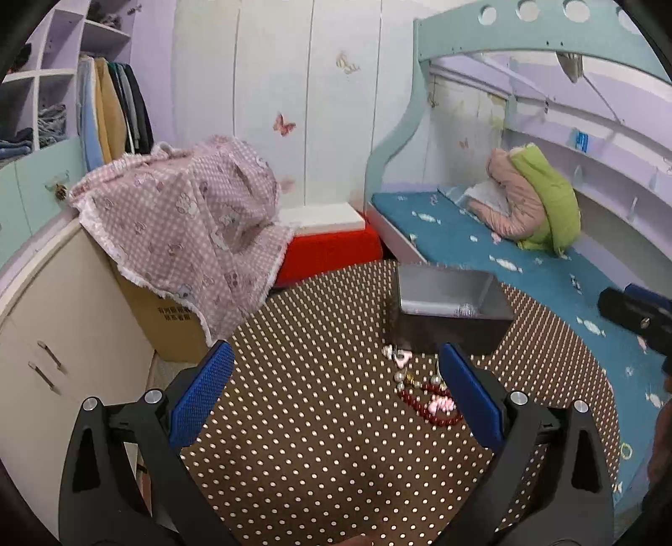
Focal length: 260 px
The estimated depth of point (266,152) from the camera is 1.28 m.
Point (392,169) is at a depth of 1.51 m.
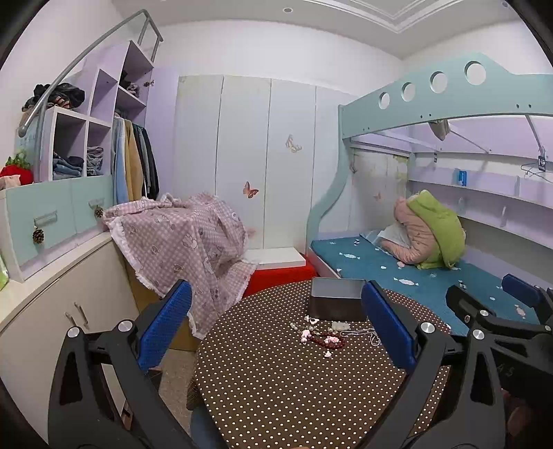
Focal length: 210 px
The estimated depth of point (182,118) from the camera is 1.40 m.
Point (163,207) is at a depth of 1.12 m.
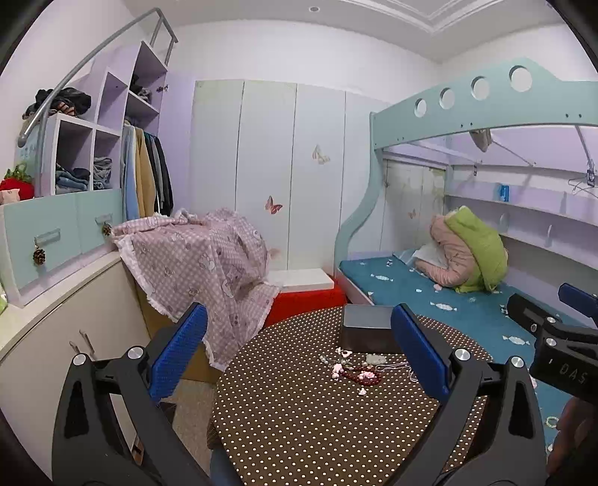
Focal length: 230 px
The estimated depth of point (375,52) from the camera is 1.49 m.
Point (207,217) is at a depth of 1.29 m.
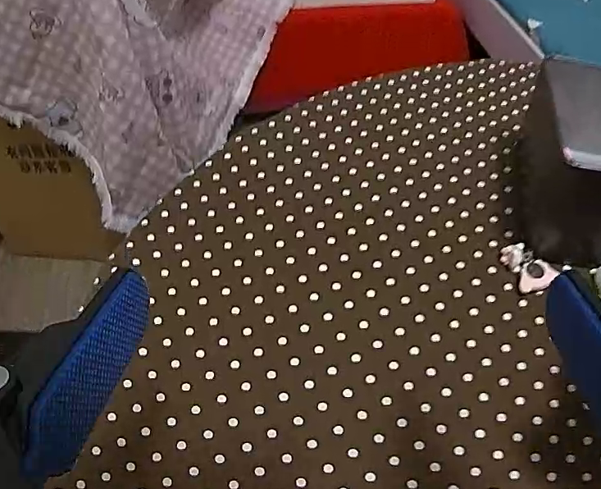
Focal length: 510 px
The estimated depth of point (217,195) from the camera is 0.27 m.
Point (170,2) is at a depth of 0.85 m.
